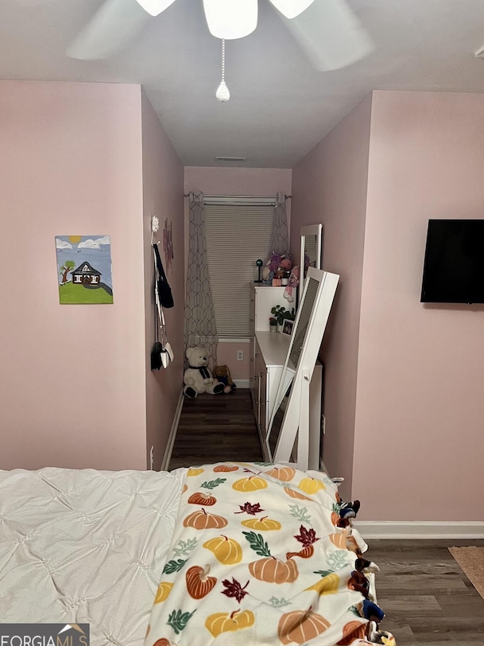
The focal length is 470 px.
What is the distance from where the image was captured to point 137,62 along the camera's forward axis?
207 cm

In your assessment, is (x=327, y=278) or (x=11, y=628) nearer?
(x=11, y=628)

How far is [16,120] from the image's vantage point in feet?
7.92

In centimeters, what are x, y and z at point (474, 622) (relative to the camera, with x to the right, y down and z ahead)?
(107, 137, 218)

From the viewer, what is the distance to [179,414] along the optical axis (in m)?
4.66

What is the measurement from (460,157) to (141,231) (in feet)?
5.72

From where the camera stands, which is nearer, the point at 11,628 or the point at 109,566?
the point at 11,628

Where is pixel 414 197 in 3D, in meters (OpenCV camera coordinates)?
(0.92, -0.67, 2.51)

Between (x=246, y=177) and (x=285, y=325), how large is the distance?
1.76m

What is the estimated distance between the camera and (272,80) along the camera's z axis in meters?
2.27

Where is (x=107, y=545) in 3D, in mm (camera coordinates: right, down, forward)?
(-445, 735, 1569)

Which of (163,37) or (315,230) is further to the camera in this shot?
(315,230)

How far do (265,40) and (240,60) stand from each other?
0.24 metres

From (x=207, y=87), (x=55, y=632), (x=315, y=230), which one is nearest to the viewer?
(x=55, y=632)

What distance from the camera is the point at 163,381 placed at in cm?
348

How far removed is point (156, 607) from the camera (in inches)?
50.9

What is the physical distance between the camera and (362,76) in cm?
220

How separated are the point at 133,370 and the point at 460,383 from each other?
6.07ft

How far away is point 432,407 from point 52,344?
7.09 ft

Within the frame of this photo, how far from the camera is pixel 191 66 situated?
6.92 ft

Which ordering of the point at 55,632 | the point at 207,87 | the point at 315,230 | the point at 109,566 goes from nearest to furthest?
the point at 55,632
the point at 109,566
the point at 207,87
the point at 315,230

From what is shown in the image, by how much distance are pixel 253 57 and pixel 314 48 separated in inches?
10.8

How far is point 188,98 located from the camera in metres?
2.61
